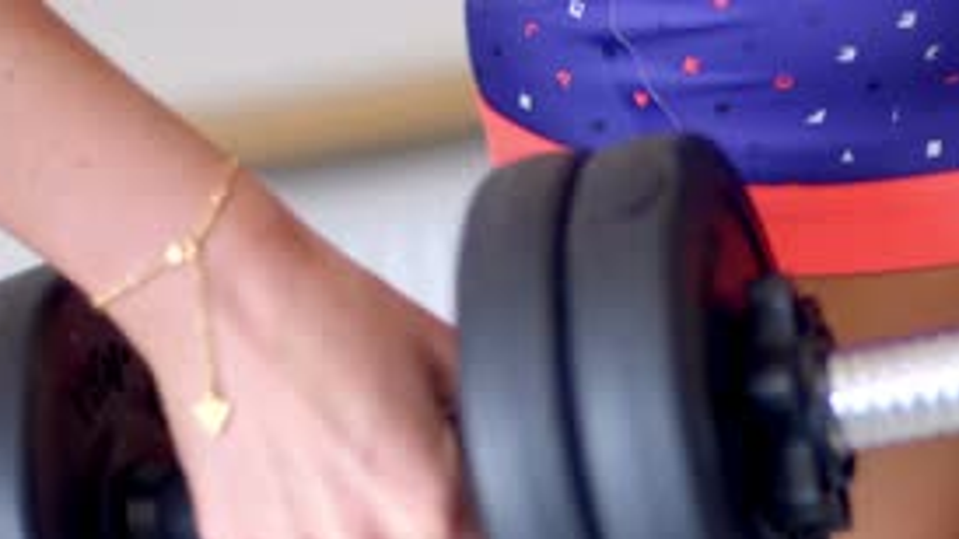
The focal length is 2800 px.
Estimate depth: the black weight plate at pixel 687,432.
About 28.0 in
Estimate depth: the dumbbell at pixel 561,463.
About 28.2 in
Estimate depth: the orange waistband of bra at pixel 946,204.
About 37.6 in
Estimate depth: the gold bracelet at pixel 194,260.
About 30.5 in
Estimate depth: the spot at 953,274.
About 38.2 in
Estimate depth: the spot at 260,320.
About 30.4 in
